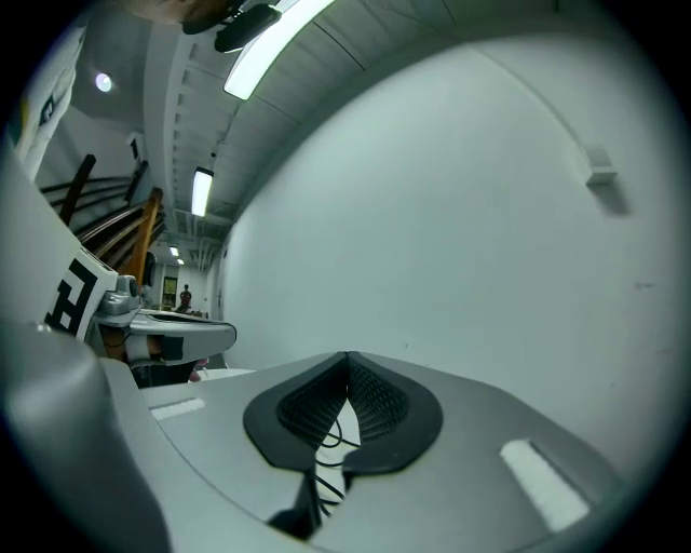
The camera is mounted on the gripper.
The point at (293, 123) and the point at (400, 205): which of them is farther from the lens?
the point at (293, 123)
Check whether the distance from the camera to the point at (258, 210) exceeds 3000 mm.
no
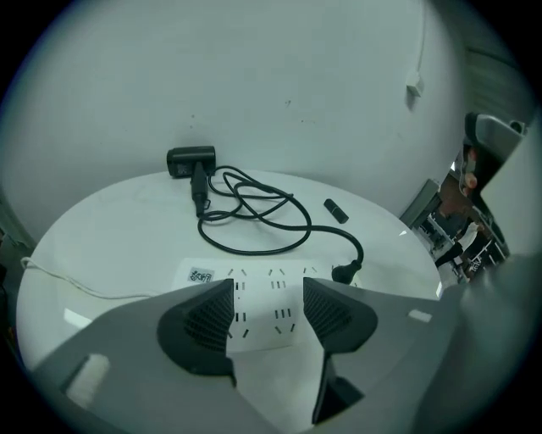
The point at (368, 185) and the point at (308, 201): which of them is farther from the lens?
the point at (368, 185)
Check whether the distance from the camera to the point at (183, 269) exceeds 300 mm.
no
